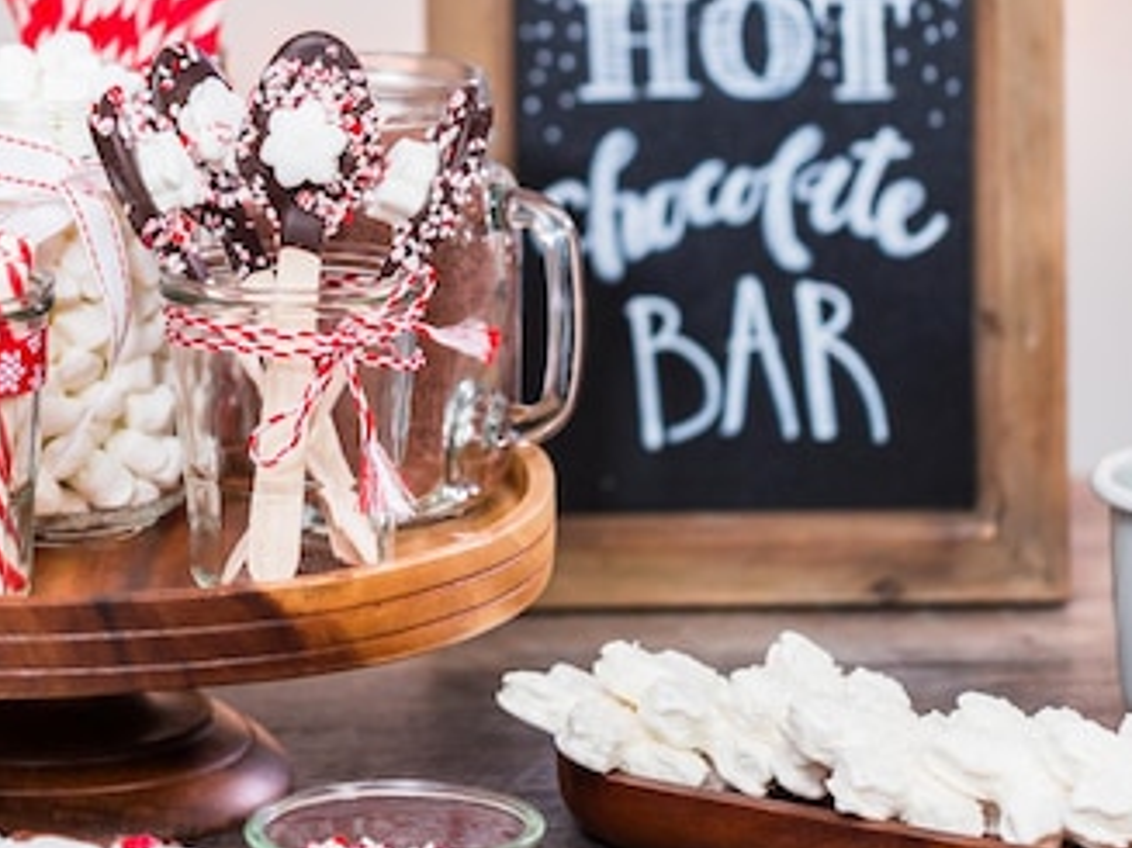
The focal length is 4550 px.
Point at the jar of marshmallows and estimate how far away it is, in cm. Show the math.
Pixel: (88, 264)
Opposite edges: (1, 46), (133, 531)
Span in pixels = √((133 - 1)² + (531 - 46)²) = 503 px
Physical span ≈ 15.1 cm
Depth = focal length × physical span / span in pixels = 4550 × 15.1 / 503 = 136.6 cm
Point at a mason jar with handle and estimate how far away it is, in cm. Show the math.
Pixel: (475, 313)
Opposite edges: (465, 64), (482, 496)
Span in pixels = √((482 - 465)² + (496 - 64)²) = 432 px
Physical span ≈ 13.5 cm
Depth = focal length × physical span / span in pixels = 4550 × 13.5 / 432 = 142.2 cm
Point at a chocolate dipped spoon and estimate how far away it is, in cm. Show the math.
Pixel: (309, 212)
Opposite edges: (282, 579), (316, 32)
Span in pixels = √((316 - 282)² + (579 - 32)²) = 548 px
Physical span ≈ 15.6 cm
Depth = focal length × physical span / span in pixels = 4550 × 15.6 / 548 = 129.5 cm
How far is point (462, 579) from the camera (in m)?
1.33
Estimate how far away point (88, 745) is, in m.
1.36
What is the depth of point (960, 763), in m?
1.27
